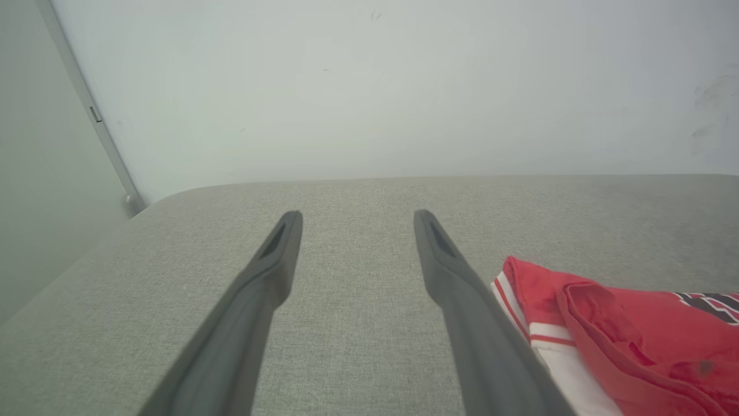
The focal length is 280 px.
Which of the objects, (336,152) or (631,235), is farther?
(336,152)

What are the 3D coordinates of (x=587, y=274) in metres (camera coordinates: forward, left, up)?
(0.260, -0.206, -0.072)

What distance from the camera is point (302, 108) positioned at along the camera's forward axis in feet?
2.092

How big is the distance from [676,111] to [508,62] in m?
0.415

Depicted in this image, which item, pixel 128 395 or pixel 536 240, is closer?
pixel 128 395

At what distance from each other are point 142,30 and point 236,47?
0.207 m

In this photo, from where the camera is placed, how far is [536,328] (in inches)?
7.64

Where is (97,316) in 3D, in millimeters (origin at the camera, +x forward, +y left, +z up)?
(254, 259, -113)

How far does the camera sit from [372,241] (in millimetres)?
321

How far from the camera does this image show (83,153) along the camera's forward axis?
626mm

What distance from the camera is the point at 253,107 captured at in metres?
0.644

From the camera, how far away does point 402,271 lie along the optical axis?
10.95 inches

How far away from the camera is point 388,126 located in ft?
2.125

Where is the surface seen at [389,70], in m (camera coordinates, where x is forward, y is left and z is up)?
(0.588, -0.043, 0.268)

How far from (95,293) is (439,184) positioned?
0.453m

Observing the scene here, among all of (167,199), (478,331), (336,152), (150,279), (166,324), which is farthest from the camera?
(336,152)

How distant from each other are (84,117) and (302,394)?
2.713 ft

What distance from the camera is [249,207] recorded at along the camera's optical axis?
0.417 metres

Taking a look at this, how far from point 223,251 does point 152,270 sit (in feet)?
0.251

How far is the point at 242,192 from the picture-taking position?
0.471 metres

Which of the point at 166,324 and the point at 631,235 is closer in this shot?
the point at 166,324

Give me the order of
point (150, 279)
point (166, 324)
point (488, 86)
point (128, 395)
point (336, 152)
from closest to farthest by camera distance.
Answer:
1. point (128, 395)
2. point (166, 324)
3. point (150, 279)
4. point (488, 86)
5. point (336, 152)

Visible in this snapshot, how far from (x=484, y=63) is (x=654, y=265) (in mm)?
464
